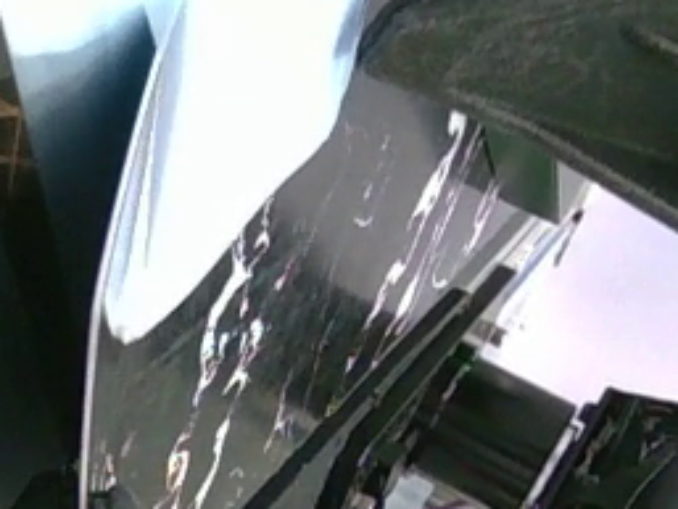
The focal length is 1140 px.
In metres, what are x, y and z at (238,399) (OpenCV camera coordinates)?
(-0.025, 0.035, 0.276)

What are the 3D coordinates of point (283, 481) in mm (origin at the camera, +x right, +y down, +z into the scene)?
(-19, 76, 382)

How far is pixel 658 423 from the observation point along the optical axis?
0.508m

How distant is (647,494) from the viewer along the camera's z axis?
1.596ft

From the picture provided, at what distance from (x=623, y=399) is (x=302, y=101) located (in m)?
0.376

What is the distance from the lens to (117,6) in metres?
0.123

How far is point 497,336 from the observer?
618 millimetres

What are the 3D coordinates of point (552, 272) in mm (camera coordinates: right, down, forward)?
(138, 14, 814)

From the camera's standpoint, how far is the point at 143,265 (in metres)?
0.156

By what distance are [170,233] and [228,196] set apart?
14 mm

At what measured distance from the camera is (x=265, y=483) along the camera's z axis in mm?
347

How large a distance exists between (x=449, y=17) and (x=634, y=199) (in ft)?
0.154

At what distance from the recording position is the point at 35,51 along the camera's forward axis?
0.111m

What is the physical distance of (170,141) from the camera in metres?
0.149

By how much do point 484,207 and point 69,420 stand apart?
0.326 meters

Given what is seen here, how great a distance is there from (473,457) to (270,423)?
0.217 metres

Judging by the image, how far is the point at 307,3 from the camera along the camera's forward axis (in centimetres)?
16.6
